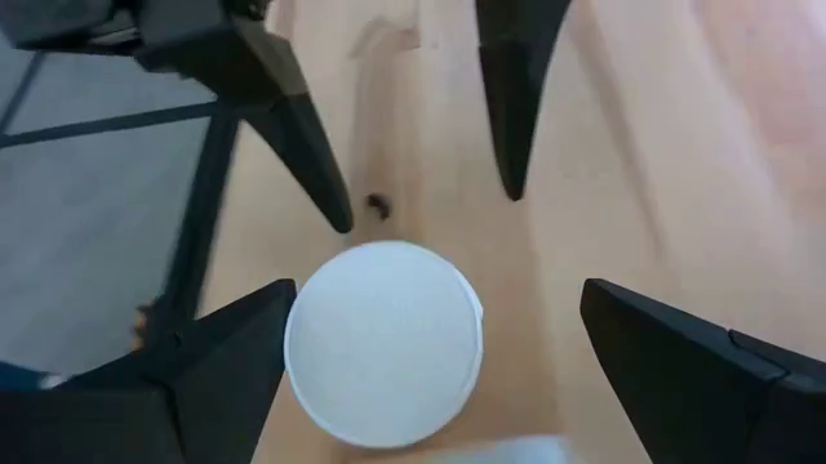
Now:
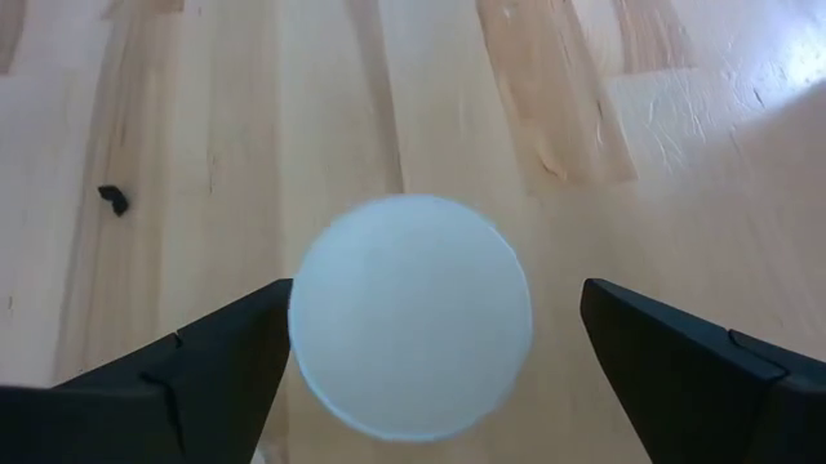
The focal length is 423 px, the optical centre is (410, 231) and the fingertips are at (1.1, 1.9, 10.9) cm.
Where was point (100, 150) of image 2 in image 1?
[362, 165]
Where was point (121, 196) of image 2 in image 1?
[384, 203]
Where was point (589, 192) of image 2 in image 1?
out of view
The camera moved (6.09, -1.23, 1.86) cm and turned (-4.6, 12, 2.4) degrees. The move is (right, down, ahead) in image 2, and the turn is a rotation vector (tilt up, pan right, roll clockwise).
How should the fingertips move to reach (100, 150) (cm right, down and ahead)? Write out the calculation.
Match in image 1: (362, 165)
Lens distortion: small
Without the rotation = (362, 165) rotated by (4.6, -12, -2.4) degrees = (263, 130)
Parallax in x = 263 - 100 = 163 px
Pixels from centre = 263 - 410 = -147 px
Depth = (focal length * move right - pixels from centre * move ahead) / parallax = (423 * 6.09 - (-147) * 1.86) / 163 = (2576.07 - (-273.42)) / 163 = 2849.49 / 163 = 17.5 cm
Right of the camera: about -13.0 cm
Down from the camera: about -3.4 cm
From the fingertips = (right, down, depth) - fingertips = (-13.0, -3.4, 17.5) - (1.1, 1.9, 10.9) = (-14.1, -5.3, 6.6) cm
Between the fingers? no
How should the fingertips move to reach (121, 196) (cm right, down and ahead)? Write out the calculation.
Match in image 1: (384, 203)
Lens distortion: small
Without the rotation = (384, 203) rotated by (4.6, -12, -2.4) degrees = (290, 170)
Parallax in x = 290 - 121 = 169 px
Pixels from centre = 290 - 410 = -120 px
Depth = (focal length * move right - pixels from centre * move ahead) / parallax = (423 * 6.09 - (-120) * 1.86) / 169 = (2576.07 - (-223.2)) / 169 = 2799.27 / 169 = 16.6 cm
Right of the camera: about -11.5 cm
Down from the camera: about -1.4 cm
From the fingertips = (right, down, depth) - fingertips = (-11.5, -1.4, 16.6) - (1.1, 1.9, 10.9) = (-12.6, -3.3, 5.7) cm
Between the fingers? no
